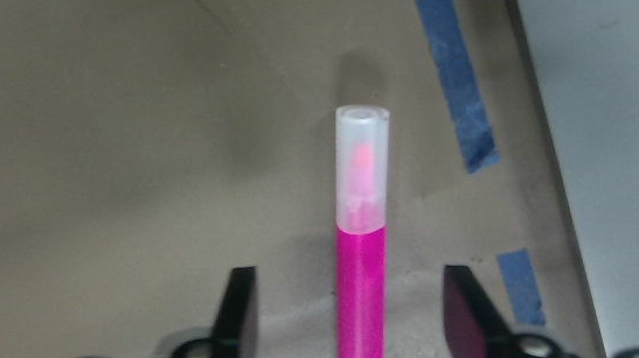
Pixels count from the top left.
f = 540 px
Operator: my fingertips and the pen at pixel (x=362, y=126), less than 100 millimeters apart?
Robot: Yes.
